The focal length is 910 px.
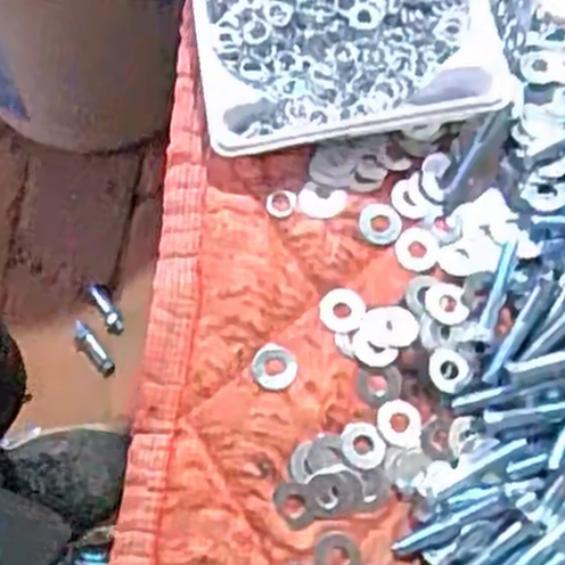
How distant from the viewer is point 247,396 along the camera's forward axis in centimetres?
42.7

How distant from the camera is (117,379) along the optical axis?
88.2cm

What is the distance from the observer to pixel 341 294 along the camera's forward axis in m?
0.448

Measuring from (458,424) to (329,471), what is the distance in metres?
0.066

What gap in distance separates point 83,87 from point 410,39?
1.504 feet

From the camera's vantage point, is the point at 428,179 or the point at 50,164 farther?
the point at 50,164

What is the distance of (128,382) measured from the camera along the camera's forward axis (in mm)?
883

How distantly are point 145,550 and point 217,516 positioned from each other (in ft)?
0.116

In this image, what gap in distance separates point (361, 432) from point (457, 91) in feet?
0.578

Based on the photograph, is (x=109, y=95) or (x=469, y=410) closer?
(x=469, y=410)

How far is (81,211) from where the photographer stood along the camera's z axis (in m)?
0.950

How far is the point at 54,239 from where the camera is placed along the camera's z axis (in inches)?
37.17

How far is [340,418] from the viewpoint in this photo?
1.414 ft

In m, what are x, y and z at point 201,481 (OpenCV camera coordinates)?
(-0.037, 0.091, 0.413)

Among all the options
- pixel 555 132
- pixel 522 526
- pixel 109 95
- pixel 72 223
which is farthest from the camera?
pixel 72 223

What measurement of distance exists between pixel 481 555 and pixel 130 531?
0.157 meters

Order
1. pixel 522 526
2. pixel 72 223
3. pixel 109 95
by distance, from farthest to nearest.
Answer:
pixel 72 223, pixel 109 95, pixel 522 526

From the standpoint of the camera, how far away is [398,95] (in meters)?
0.467

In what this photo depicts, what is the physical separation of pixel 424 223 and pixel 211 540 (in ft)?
0.621

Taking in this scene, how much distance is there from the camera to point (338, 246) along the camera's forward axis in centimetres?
45.9

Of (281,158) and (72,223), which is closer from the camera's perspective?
(281,158)

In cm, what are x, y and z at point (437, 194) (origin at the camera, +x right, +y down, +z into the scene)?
(8.0, -4.6, 47.0)

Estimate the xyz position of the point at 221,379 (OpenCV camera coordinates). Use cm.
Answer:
(-2.9, 4.6, 42.9)
